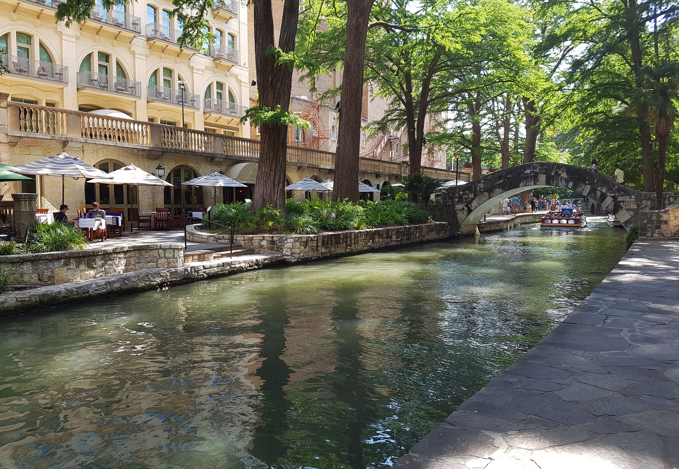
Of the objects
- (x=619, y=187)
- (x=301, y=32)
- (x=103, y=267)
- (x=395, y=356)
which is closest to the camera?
(x=395, y=356)

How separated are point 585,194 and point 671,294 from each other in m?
16.4

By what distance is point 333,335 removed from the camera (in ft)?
24.9

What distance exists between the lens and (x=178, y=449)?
13.8 ft

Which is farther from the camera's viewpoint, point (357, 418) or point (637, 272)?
point (637, 272)

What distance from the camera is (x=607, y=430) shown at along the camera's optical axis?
10.5 feet

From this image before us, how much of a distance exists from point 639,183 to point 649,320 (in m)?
27.3

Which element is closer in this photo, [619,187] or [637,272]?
[637,272]

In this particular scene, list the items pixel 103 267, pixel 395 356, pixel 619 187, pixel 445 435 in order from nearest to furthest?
pixel 445 435
pixel 395 356
pixel 103 267
pixel 619 187

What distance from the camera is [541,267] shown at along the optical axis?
15.2 metres

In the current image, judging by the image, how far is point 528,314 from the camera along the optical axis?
8992 mm

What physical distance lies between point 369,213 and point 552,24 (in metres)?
21.0

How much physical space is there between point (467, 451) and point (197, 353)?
4.73 meters

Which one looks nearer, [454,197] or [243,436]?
[243,436]

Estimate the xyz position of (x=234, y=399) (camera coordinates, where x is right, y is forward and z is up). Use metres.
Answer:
(-1.13, 5.25, -1.77)

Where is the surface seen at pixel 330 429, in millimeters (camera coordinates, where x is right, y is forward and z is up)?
(-83, 4578, -1824)

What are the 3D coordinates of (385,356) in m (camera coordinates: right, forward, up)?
(0.62, 6.59, -1.65)

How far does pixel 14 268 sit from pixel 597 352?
964 cm

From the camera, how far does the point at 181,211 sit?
24234mm

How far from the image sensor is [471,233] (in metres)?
27.9

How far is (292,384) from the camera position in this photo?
5.66m

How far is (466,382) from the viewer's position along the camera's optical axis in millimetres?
5668

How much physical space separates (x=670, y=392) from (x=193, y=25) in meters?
16.7
